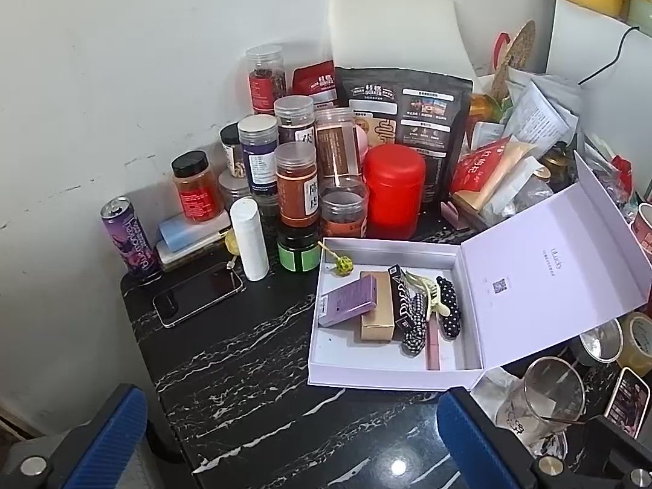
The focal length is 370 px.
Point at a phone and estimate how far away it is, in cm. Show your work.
Pixel: (207, 288)
Edges: (158, 314), (236, 273)
Apparent size = sqrt((236 - 158)^2 + (314 - 273)^2) = 88 px
True size ≈ 14.6 cm
Distance = focal length * true size / apparent size = 370 * 14.6 / 88 = 61.4 cm
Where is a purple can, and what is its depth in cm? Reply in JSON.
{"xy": [120, 220], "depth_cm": 53.7}
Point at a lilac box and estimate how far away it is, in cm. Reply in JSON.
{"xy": [560, 269], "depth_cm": 37.5}
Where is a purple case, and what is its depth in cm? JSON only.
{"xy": [351, 299], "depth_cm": 49.8}
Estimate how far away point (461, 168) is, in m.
0.625
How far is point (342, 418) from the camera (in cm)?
44.3
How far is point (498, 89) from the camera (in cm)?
65.1
